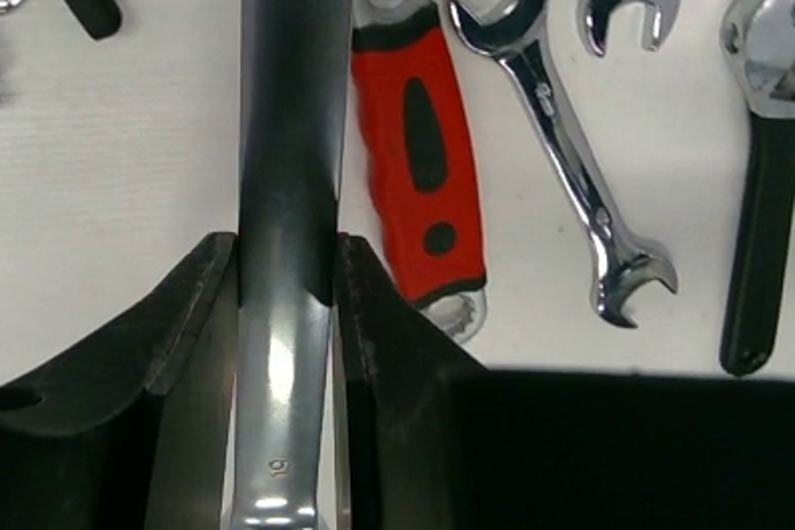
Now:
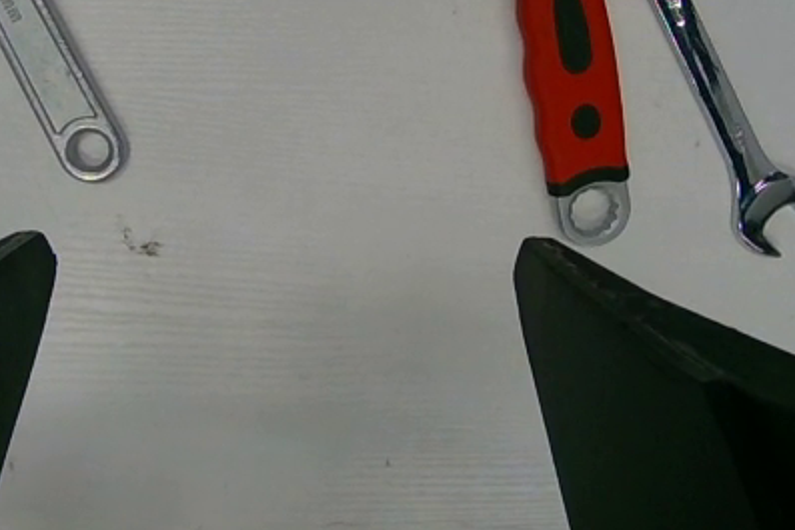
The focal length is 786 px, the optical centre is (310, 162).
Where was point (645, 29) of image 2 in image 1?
[510, 118]
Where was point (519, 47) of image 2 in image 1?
[363, 153]
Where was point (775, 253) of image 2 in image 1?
[632, 325]
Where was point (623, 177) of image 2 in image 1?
[481, 284]
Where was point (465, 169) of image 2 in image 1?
hidden
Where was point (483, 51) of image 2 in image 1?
hidden
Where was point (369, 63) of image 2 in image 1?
[179, 189]
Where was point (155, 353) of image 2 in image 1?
out of view
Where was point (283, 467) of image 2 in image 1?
out of view
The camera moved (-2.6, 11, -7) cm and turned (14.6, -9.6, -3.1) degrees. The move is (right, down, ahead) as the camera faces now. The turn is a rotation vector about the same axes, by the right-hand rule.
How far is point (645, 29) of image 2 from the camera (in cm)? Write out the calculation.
In image 1: (510, 118)
Lens distortion: small
Corrected for the turn = (510, 118) rotated by (-14.6, 9.6, 3.1) degrees = (661, 340)
Shift in y = 340 − 29 = 311 px
Pixels from centre = 340 − 162 = 178 px
Depth = (focal length × move down − pixels from centre × move ahead) / shift = (786 × 11 − 178 × (-7)) / 311 = (8646 − (-1246)) / 311 = 9892 / 311 = 31.8 cm
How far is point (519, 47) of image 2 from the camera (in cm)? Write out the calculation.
In image 1: (363, 153)
Lens distortion: small
Corrected for the turn = (363, 153) rotated by (-14.6, 9.6, 3.1) degrees = (497, 367)
Shift in y = 367 − 47 = 320 px
Pixels from centre = 367 − 162 = 205 px
Depth = (focal length × move down − pixels from centre × move ahead) / shift = (786 × 11 − 205 × (-7)) / 320 = (8646 − (-1435)) / 320 = 10081 / 320 = 31.5 cm
